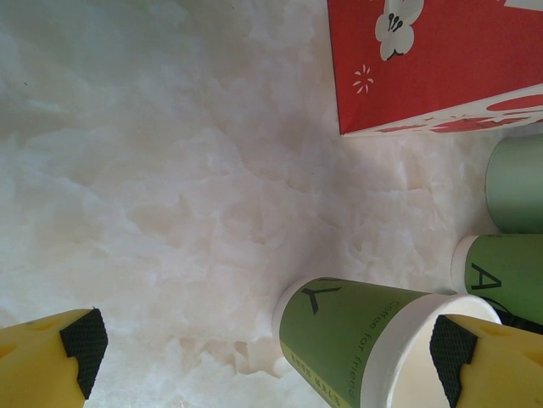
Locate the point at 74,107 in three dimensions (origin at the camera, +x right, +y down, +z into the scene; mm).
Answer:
(-97, -50, 168)

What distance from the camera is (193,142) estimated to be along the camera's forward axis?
198 millimetres

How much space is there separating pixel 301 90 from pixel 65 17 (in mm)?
143

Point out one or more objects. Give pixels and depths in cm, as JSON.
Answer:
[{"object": "cup", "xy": [365, 340], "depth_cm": 14.8}]

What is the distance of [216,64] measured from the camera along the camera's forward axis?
20.3 cm

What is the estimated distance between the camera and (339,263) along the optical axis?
0.25 m

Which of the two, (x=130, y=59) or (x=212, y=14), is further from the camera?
(x=212, y=14)

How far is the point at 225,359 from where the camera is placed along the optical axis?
0.21 m

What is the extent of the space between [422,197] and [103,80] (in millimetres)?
262

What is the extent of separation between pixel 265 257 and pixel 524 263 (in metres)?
0.21

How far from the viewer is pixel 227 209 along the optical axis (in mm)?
209

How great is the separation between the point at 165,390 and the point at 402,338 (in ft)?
0.46

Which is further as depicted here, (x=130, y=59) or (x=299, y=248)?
(x=299, y=248)

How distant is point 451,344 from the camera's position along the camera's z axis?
0.282ft

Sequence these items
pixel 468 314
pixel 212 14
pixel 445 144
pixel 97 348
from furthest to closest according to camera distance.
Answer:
pixel 445 144 > pixel 212 14 > pixel 468 314 > pixel 97 348

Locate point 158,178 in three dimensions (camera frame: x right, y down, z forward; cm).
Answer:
(-6.1, -1.6, 18.9)

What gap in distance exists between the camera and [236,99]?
0.689ft

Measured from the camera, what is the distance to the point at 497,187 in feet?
1.10
